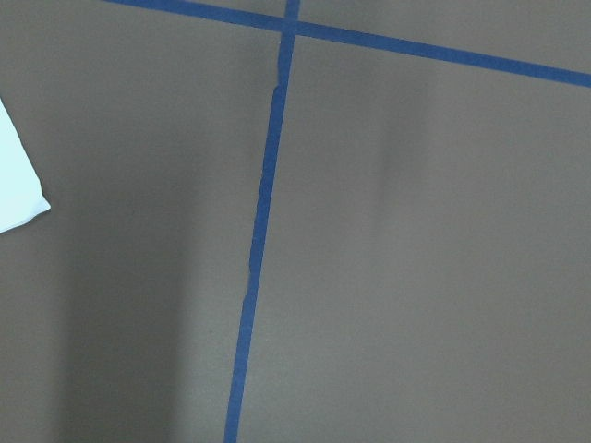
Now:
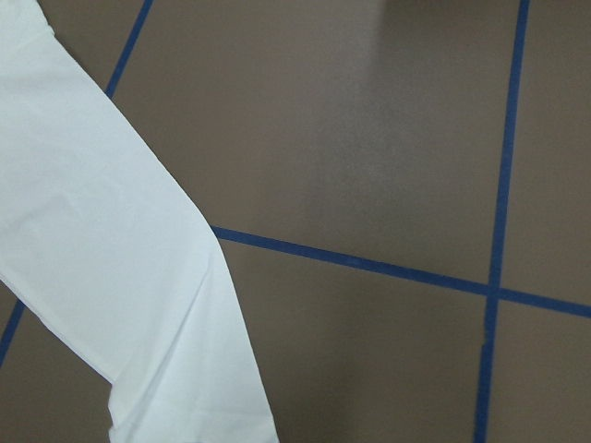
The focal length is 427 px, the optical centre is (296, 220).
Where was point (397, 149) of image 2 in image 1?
out of view
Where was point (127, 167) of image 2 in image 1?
out of view
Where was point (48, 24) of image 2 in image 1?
out of view
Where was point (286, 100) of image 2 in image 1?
out of view
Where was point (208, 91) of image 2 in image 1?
out of view
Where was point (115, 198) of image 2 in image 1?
out of view
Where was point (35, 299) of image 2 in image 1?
out of view
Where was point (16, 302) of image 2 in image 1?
out of view
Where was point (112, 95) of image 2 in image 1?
out of view
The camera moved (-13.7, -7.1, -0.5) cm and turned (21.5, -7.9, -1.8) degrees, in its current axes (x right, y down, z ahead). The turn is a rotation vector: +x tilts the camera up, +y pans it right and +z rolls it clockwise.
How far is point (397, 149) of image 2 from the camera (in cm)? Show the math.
Same point in image 1: out of view, so can't triangulate
Depth ≈ 38.6 cm
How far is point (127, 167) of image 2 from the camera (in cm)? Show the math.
Same point in image 1: out of view, so can't triangulate
Depth ≈ 39.5 cm
